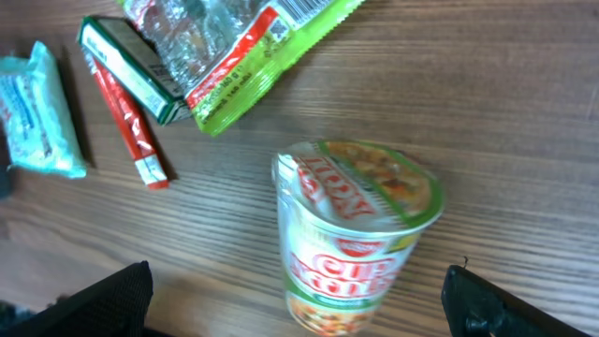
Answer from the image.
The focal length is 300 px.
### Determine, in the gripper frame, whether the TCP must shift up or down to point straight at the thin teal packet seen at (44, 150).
Down.

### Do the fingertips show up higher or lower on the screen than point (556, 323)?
Higher.

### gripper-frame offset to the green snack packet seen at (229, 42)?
Left 42 mm, up 64 mm, forward 128 mm.

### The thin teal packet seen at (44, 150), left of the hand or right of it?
Left.

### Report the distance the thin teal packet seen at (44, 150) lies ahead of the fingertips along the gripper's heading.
Approximately 200 mm.

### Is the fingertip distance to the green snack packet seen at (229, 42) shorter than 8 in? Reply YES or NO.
YES.

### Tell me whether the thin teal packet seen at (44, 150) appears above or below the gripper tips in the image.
Above.

